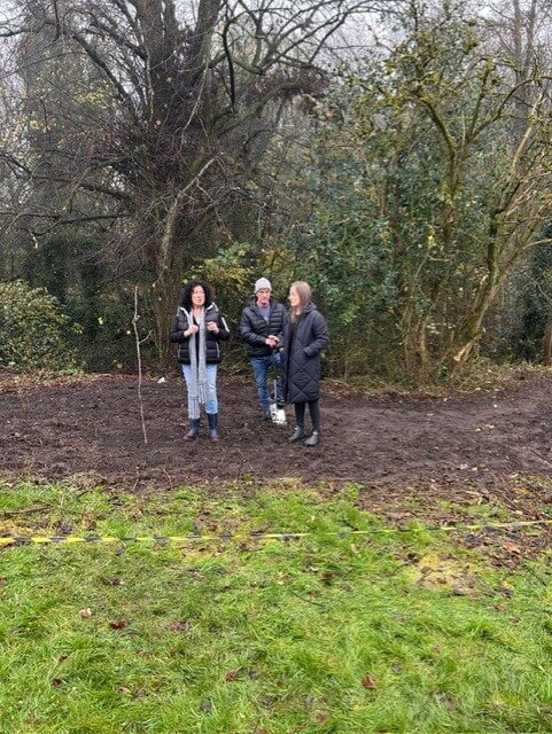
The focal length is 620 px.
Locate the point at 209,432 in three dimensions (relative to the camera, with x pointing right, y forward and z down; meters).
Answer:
(-0.70, 6.51, 0.70)

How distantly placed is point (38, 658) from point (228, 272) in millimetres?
7682

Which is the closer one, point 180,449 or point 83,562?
point 83,562

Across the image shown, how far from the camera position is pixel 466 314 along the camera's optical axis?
915 cm

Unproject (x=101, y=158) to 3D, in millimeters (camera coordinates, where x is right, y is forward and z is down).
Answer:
(-2891, 10195, -3452)

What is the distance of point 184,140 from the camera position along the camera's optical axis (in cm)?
1027

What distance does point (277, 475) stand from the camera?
5.31 metres

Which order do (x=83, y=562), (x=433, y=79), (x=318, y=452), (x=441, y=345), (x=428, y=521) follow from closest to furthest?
(x=83, y=562), (x=428, y=521), (x=318, y=452), (x=433, y=79), (x=441, y=345)

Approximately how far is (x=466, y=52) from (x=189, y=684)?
7.29m

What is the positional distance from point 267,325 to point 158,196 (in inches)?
169

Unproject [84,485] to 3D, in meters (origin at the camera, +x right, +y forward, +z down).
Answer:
(-1.56, 5.00, 0.97)

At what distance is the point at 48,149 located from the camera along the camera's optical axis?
1075cm

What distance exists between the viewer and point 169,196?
9.93 m

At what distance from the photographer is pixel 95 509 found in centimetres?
455

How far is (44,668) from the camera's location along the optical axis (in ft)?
9.08

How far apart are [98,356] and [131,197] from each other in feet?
11.1

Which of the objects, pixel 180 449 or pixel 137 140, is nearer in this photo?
pixel 180 449

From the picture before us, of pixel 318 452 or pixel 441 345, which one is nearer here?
pixel 318 452

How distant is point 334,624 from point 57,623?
140 centimetres

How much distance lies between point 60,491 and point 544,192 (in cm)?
732

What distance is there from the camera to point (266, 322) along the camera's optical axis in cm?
676

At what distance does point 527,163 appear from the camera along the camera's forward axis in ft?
27.6

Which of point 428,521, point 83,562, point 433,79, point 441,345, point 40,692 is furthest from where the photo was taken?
point 441,345
